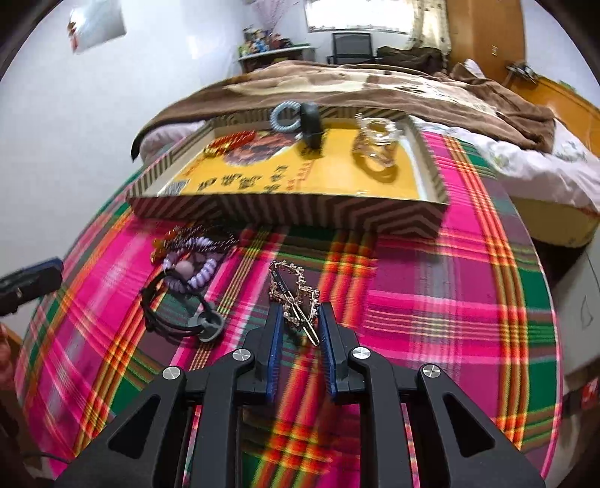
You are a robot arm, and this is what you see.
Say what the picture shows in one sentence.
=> A black gripper is poised over a colourful plaid-covered table with hair accessories and bracelets, in a room with a bed.
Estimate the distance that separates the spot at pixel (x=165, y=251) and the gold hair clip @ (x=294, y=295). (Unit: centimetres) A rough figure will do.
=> 12
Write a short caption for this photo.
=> Gripper over accessories on a plaid tablecloth
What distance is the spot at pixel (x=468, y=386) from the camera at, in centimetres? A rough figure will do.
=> 9
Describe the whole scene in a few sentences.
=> A black two-fingered gripper reaches over a table covered with a bright pink, green and orange plaid cloth, where a decorative metallic piece sits by its fingertips. Bracelets and hair ties lie nearby, and more small accessories rest in a shallow box lid with a yellow inside. Behind the table is a bed with a brown blanket, with a white wall and a window farther back.
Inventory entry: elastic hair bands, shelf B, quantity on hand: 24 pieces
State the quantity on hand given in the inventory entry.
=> 24 pieces
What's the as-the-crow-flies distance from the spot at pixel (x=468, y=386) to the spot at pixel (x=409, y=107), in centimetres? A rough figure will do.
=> 70
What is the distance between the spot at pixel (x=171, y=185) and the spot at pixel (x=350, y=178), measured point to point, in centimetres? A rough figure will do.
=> 23
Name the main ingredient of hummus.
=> Chickpeas
